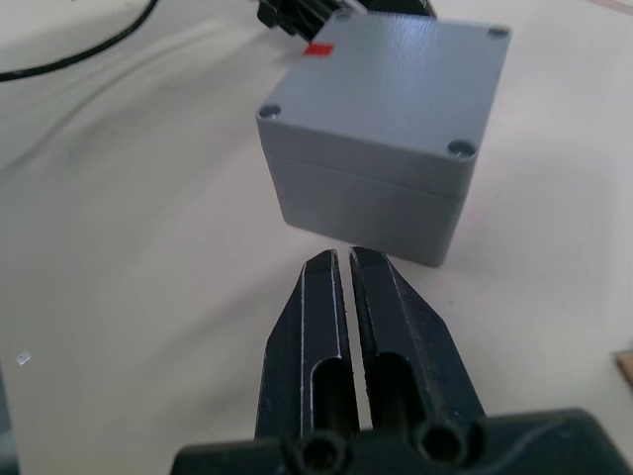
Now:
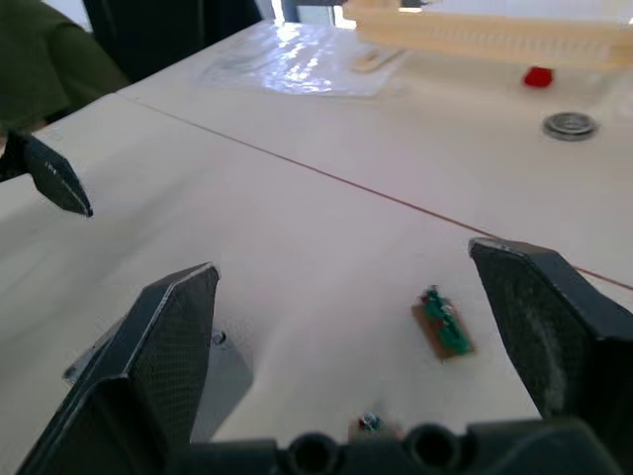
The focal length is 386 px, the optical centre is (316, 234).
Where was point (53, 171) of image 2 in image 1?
moved
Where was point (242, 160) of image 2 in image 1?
out of view
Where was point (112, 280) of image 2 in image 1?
[257, 85]
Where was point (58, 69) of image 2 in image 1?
out of view
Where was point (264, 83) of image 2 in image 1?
out of view
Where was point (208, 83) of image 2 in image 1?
out of view
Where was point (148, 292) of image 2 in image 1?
on the gripper
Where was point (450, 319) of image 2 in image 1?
out of view
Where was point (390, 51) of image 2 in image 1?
out of view
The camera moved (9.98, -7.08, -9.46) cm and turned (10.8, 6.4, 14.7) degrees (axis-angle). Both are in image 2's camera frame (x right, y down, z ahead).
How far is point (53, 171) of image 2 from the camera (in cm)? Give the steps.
Same point in image 1: it moved, so can't triangulate
Estimated depth ≈ 20.5 cm
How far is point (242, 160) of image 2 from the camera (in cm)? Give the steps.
Same point in image 1: out of view, so can't triangulate
Estimated depth ≈ 44.2 cm
